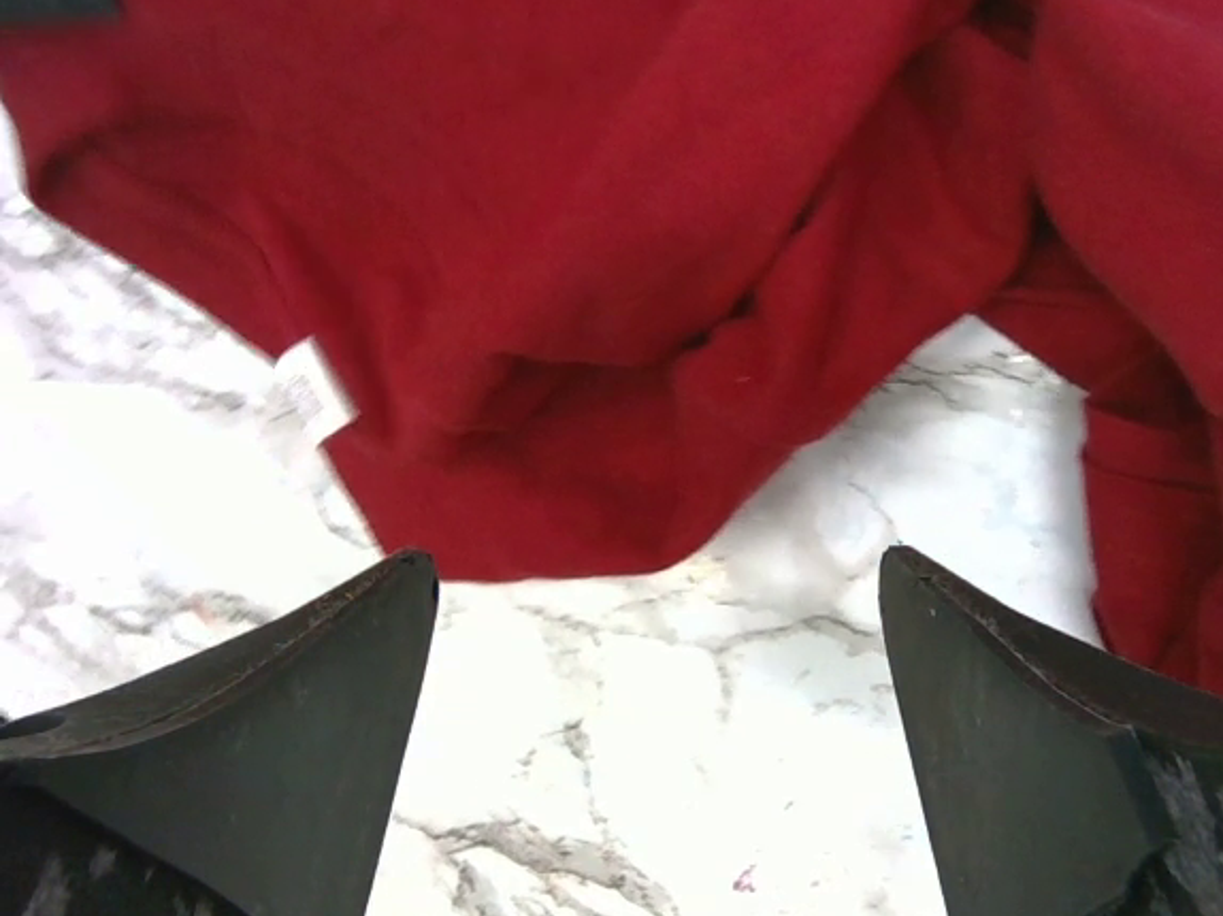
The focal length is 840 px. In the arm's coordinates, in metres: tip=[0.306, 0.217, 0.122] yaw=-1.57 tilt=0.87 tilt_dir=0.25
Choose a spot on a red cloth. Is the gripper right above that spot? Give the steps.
Red cloth: pixel (608, 207)
Spot straight below the gripper: (765, 509)
Offset right in the image ≈ -0.021 m
Offset up in the image ≈ 0.073 m
Image right, in the arm's axes = (cos(yaw), sin(yaw)) = (cos(-1.57), sin(-1.57)) = (0.001, -1.000)
Image up, in the arm's axes = (-sin(yaw), cos(yaw)) = (1.000, 0.001)
Move = offset right × image right + offset up × image up = -0.021 × (0.001, -1.000) + 0.073 × (1.000, 0.001) = (0.073, 0.021) m
Goal = tip + move = (0.306, 0.217) + (0.073, 0.021) = (0.379, 0.238) m
Distance to move = √(0.073² + 0.021²) = 0.076 m
Lined up (within 0.02 m)? 0.076 ≥ 0.02, so no
